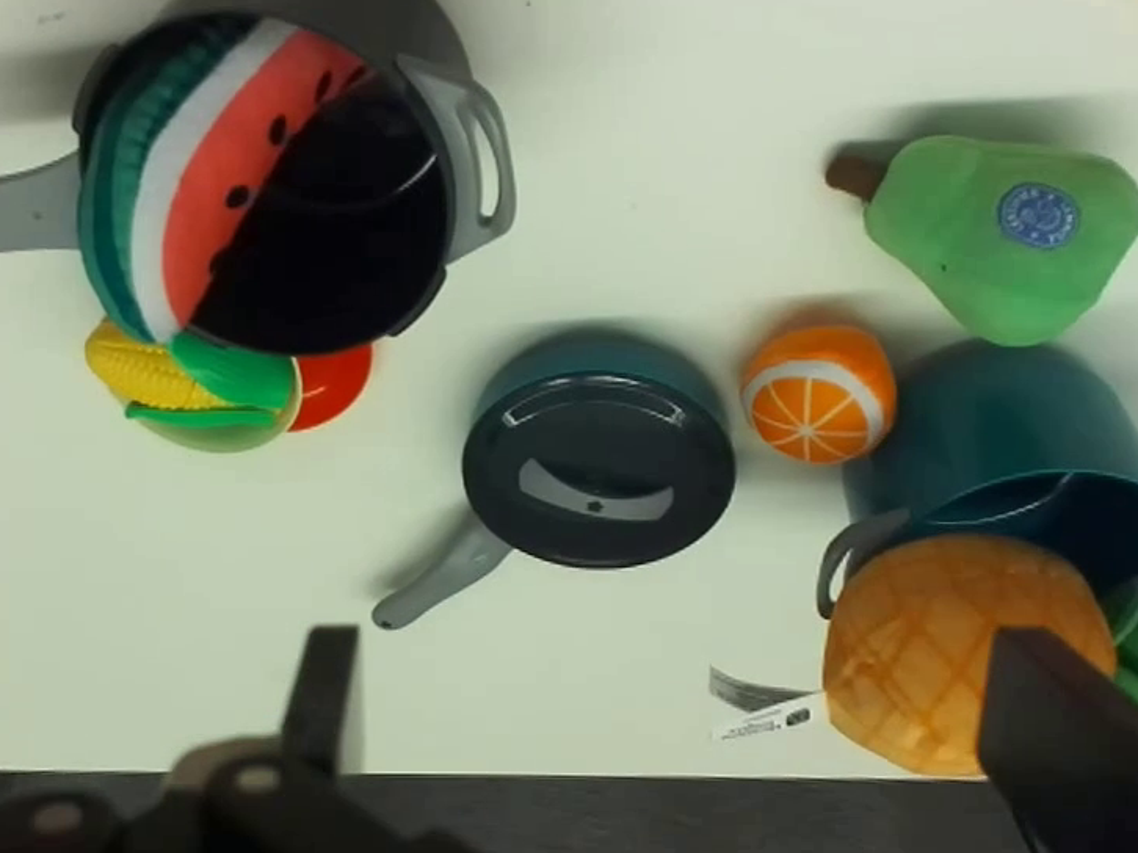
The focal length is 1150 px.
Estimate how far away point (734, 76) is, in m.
0.386
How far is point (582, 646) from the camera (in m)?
0.604
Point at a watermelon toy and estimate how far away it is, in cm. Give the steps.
Pixel: (202, 118)
Edges: (110, 102), (254, 201)
Apparent size = √((254 - 110)² + (201 - 102)²) = 175 px
True size ≈ 4.7 cm
Distance = focal length · true size / apparent size = 1150 · 4.7 / 175 = 30.9 cm
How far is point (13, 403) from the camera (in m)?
0.524
